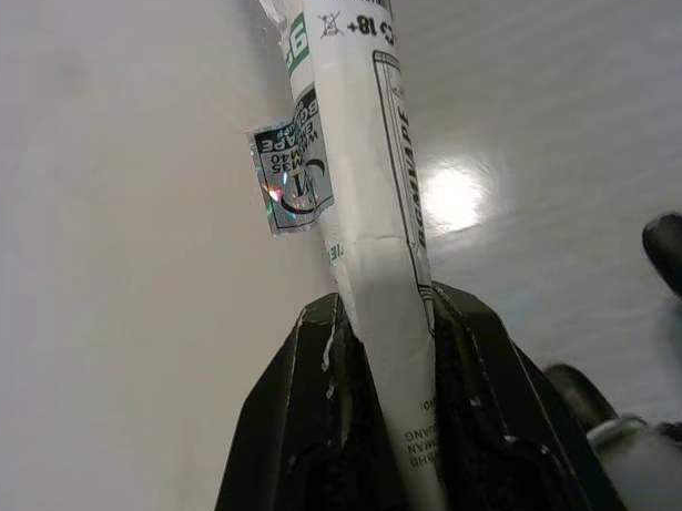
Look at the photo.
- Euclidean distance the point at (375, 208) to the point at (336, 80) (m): 0.02
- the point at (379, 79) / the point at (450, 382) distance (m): 0.05
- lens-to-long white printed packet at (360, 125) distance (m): 0.07
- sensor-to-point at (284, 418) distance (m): 0.06
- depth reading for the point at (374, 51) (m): 0.07
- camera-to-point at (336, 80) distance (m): 0.07
